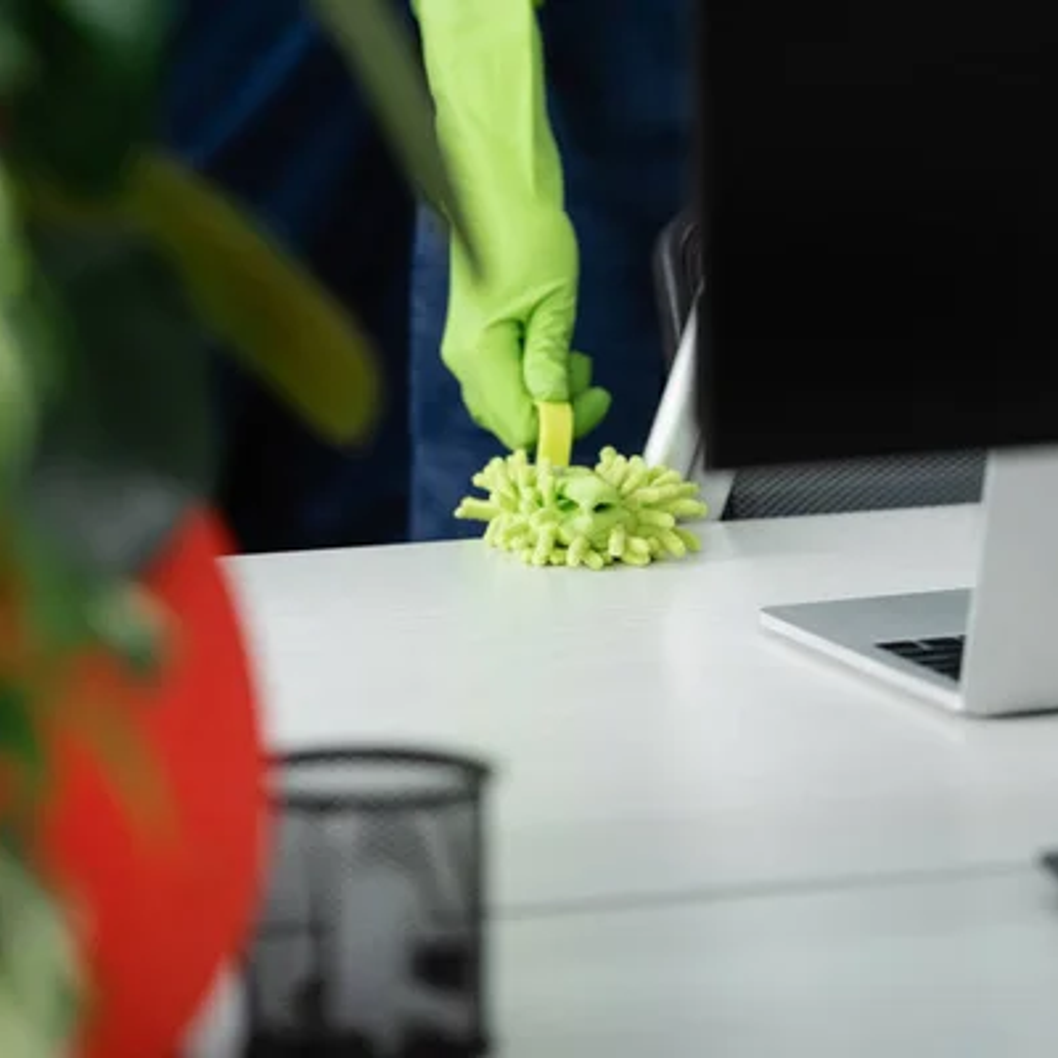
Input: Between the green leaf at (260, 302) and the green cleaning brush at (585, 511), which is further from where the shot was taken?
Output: The green cleaning brush sits farther back.
